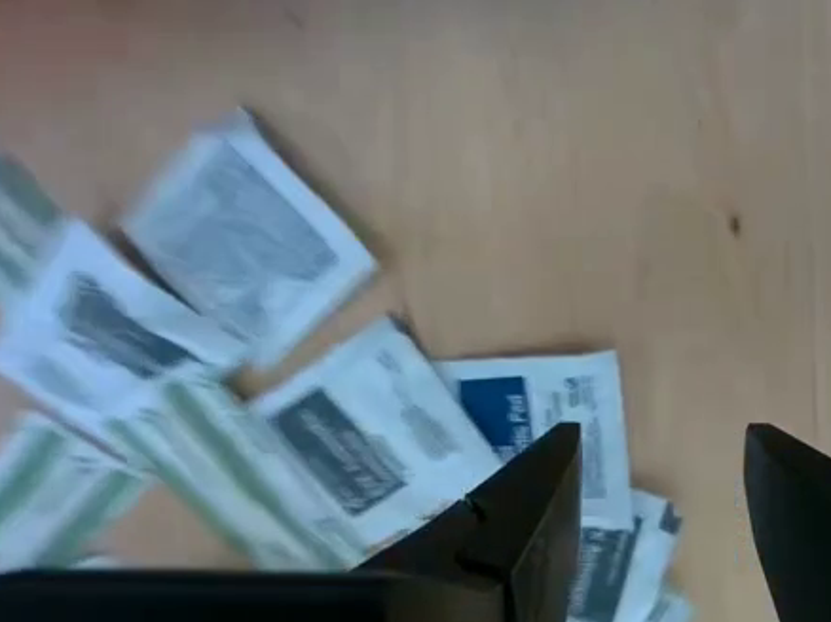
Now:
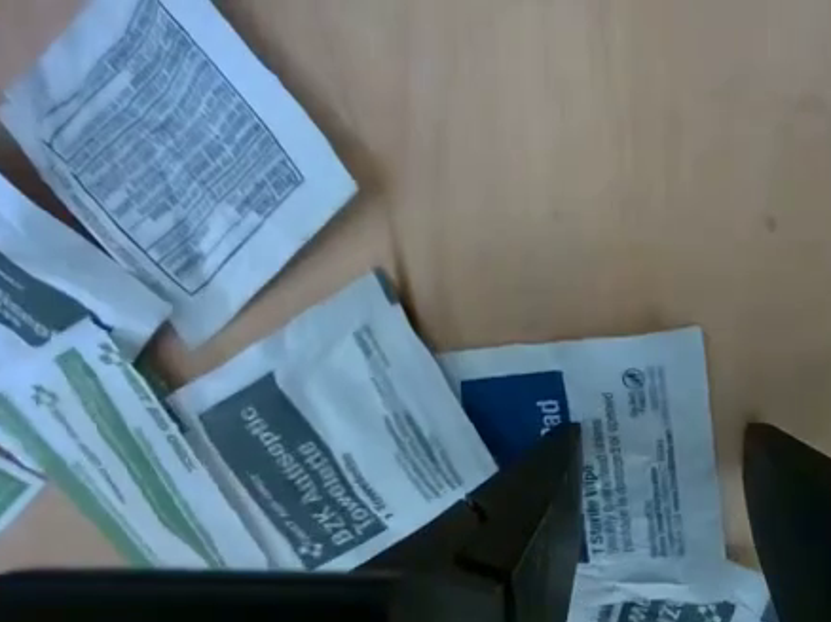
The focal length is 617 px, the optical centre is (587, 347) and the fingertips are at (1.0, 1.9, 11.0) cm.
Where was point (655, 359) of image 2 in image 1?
[586, 371]
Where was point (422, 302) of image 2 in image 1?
[422, 330]
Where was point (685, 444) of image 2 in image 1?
[607, 425]
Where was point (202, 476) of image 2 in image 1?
[273, 462]
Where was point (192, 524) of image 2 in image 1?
[267, 495]
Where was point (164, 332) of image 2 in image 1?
[243, 364]
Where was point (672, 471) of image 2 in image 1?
[598, 442]
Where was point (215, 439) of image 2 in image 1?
[283, 433]
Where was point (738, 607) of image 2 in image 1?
[644, 520]
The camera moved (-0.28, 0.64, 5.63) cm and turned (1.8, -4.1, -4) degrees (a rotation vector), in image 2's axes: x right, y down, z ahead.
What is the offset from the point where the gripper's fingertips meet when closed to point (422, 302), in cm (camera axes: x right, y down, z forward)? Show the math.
In image 1: (422, 330)
Lens distortion: small
Corrected for the turn = (422, 330) rotated by (-1.8, 4.1, 4) degrees = (469, 340)
Shift in x = 469 - 422 = 47 px
Pixels from centre = 469 - 587 = -118 px
Depth = (focal length * move right - pixels from centre * move ahead) / shift = (617 * (-0.28) - (-118) * 5.63) / 47 = (-172.76 - (-664.34)) / 47 = 491.58 / 47 = 10.5 cm
Right of the camera = (x - centre x) * depth / focal length = (422 - 587) * 10.5 / 617 = -2.8 cm
Down from the camera = (y - centre y) * depth / focal length = (302 - 347) * 10.5 / 617 = -0.8 cm
From the fingertips = (right, down, depth) - fingertips = (-2.8, -0.8, 10.5) - (1.0, 1.9, 11.0) = (-3.8, -2.7, -0.5) cm
If I closed now, would that point be between the fingertips? no
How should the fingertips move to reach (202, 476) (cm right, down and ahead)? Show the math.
In image 1: (273, 462)
Lens distortion: small
Corrected for the turn = (273, 462) rotated by (-1.8, 4.1, 4) degrees = (317, 458)
Shift in x = 317 - 202 = 115 px
Pixels from centre = 317 - 587 = -270 px
Depth = (focal length * move right - pixels from centre * move ahead) / shift = (617 * (-0.28) - (-270) * 5.63) / 115 = (-172.76 - (-1520.1)) / 115 = 1347.34 / 115 = 11.7 cm
Right of the camera = (x - centre x) * depth / focal length = (202 - 587) * 11.7 / 617 = -7.3 cm
Down from the camera = (y - centre y) * depth / focal length = (476 - 347) * 11.7 / 617 = 2.4 cm
From the fingertips = (right, down, depth) - fingertips = (-7.3, 2.4, 11.7) - (1.0, 1.9, 11.0) = (-8.3, 0.5, 0.7) cm
If I closed now, would that point be between the fingertips? no
